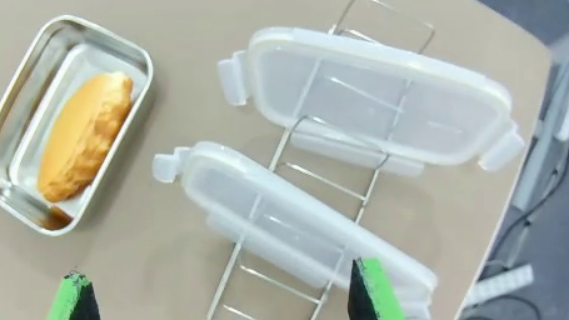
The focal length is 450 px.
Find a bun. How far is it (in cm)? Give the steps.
Pixel: (86, 135)
Opposite edges: (47, 200), (117, 71)
Size in pixels = sqrt((117 - 47)**2 + (200 - 71)**2) = 147 px
Physical size ~ 14.1 cm
Depth = focal length * physical size / size in pixels = 450 * 14.1 / 147 = 43.2 cm
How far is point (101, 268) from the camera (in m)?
0.429
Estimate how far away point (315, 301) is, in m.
0.400
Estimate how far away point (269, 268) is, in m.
0.410
